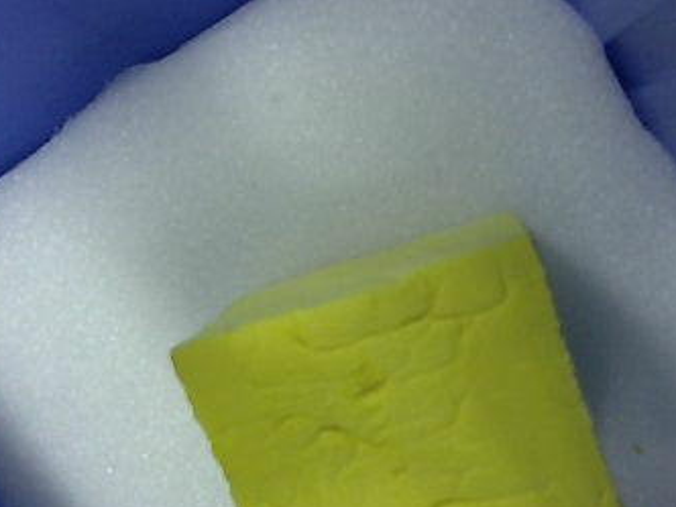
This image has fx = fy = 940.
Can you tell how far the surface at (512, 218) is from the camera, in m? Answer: Around 0.194 m
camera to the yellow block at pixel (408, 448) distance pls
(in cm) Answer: Around 15.0 cm
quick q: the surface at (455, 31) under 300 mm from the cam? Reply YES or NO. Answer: YES
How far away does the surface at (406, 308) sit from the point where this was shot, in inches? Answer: Around 5.8 in
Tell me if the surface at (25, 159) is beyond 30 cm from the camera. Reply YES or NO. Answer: NO
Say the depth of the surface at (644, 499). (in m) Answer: Around 0.202 m
